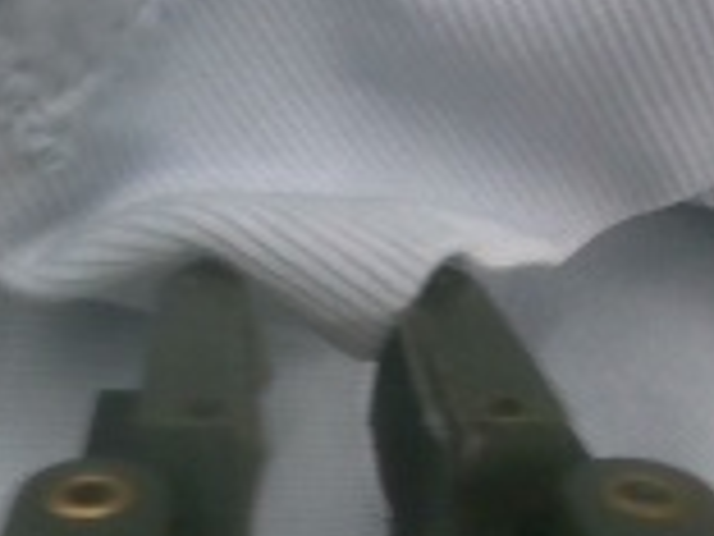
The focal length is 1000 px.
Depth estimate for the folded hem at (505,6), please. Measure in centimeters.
9.9 cm
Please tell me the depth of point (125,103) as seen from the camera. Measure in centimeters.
10.0 cm
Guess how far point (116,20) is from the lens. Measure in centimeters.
9.7 cm
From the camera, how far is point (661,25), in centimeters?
10.0 cm
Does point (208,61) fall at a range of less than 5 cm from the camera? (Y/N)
N
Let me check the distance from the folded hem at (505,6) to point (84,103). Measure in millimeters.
43 mm
